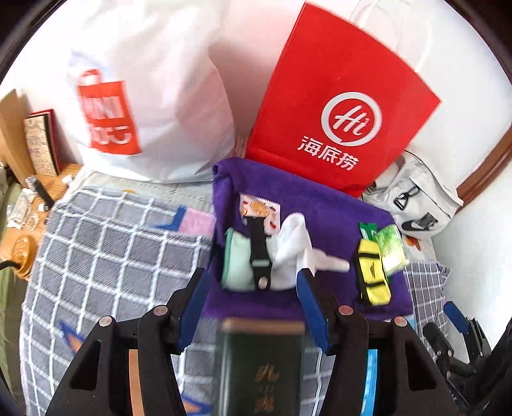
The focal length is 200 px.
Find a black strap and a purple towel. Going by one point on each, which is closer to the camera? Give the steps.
Black strap: at (260, 260), depth ~ 22.1 cm
Purple towel: at (333, 214), depth ~ 32.1 cm
Comparison: 22.1 < 32.1
Closer: black strap
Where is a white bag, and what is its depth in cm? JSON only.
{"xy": [150, 114], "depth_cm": 13.5}
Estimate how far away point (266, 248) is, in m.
0.229
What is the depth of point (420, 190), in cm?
28.5
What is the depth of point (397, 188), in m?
0.308
